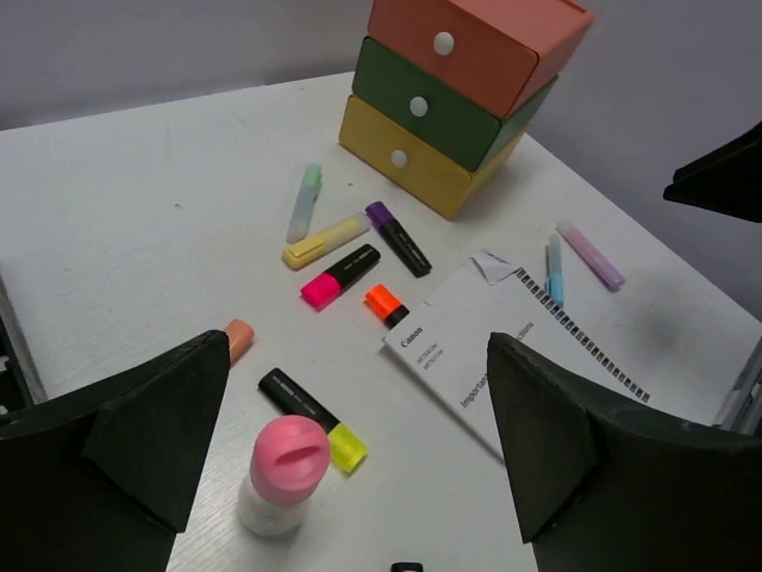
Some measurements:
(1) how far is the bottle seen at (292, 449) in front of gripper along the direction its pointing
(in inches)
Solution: About 0.3 in.
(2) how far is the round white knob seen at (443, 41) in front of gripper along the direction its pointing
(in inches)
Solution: About 16.0 in.
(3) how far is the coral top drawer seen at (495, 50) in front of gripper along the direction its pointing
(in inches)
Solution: About 15.0 in.
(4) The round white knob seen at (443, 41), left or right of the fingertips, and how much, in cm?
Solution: 7.4 cm to the right.
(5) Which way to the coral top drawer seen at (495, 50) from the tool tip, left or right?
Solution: Right.
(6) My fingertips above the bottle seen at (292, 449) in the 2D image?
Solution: Yes.
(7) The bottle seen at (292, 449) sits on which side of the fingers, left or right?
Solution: Left.
